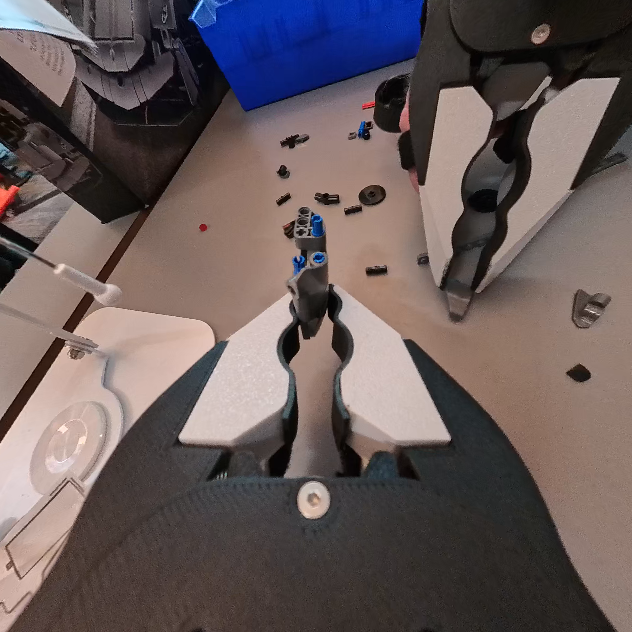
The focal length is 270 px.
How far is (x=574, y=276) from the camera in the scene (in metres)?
0.166

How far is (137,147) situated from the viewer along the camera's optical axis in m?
0.317

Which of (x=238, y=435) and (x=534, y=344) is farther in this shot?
(x=534, y=344)

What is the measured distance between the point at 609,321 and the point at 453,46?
16.5cm

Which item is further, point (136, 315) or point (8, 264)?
point (8, 264)

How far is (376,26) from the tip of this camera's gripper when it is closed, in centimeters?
35.3

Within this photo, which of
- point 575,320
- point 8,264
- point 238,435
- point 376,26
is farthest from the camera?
point 8,264

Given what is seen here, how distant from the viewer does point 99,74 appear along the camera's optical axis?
0.895 ft

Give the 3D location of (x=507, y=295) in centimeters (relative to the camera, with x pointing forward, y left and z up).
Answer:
(17.2, -12.4, 1.4)

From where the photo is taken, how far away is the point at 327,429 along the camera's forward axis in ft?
0.539

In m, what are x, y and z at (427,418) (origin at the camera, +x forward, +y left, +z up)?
(0.068, -0.028, -0.026)

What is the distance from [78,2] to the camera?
249 mm

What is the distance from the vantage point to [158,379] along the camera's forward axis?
8.30 inches

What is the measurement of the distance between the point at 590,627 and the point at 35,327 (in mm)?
428

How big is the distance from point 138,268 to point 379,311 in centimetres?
26.2

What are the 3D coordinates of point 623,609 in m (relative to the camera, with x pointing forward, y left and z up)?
(0.105, -0.122, -0.116)

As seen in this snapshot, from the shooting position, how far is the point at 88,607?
0.038m

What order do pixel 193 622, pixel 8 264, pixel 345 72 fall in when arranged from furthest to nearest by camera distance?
pixel 8 264, pixel 345 72, pixel 193 622

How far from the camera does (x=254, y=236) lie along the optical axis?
0.261m

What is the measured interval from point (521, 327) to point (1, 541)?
35.6 centimetres

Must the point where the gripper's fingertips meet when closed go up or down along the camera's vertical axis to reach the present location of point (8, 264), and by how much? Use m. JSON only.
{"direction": "up", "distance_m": 0.149}

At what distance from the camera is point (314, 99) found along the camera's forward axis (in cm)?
34.8

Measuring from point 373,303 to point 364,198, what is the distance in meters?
0.107

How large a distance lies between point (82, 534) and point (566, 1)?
0.214 meters

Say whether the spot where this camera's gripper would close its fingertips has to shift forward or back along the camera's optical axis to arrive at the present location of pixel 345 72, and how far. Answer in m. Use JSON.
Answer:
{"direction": "forward", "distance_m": 0.190}

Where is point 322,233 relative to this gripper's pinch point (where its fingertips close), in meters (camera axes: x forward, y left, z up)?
(-0.029, -0.003, 0.023)

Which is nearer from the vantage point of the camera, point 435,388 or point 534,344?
point 435,388
